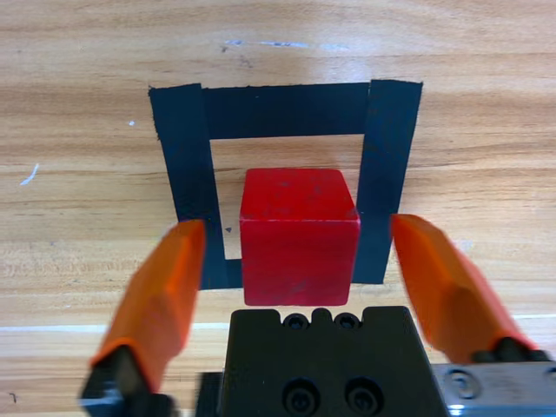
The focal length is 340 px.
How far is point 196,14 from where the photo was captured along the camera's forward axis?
11.4 centimetres

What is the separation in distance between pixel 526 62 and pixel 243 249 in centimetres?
12.2

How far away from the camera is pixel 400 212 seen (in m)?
0.157

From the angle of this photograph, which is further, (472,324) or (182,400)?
(182,400)

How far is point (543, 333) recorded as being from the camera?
0.668 ft

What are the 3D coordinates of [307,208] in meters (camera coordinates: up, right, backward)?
(0.001, 0.010, -0.112)

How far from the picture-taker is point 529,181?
0.149 metres

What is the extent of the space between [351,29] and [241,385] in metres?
0.114

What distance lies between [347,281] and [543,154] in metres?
0.103

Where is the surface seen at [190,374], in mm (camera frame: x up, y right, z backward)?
(-107, -57, -222)

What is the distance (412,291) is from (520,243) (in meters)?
0.087

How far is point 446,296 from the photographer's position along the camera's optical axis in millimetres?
98

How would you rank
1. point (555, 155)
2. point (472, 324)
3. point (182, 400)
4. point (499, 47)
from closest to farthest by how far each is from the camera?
1. point (472, 324)
2. point (499, 47)
3. point (555, 155)
4. point (182, 400)

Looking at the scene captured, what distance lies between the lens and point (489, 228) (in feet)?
0.532

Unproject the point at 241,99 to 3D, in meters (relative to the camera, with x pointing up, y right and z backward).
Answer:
(0.042, -0.014, -0.129)

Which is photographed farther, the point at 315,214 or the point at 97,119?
the point at 97,119

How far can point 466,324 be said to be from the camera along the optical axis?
9.2cm

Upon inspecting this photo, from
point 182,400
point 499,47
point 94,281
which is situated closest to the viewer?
point 499,47

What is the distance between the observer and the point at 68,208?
0.154 meters

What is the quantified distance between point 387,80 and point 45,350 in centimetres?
24.1

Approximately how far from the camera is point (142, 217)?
15.7 cm

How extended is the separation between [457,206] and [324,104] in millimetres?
79

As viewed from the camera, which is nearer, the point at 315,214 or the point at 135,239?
the point at 315,214
